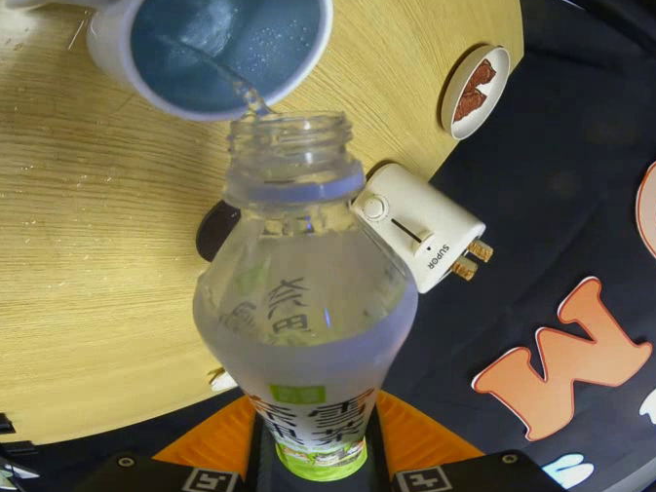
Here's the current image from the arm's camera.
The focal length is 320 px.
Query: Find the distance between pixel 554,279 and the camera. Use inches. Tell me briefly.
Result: About 19.5 inches from the camera.
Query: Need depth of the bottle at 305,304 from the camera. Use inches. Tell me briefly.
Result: About 2.5 inches.
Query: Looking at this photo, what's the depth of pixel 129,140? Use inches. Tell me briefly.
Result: It's about 6.8 inches away.
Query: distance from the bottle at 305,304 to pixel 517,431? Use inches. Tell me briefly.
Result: Around 29.0 inches.
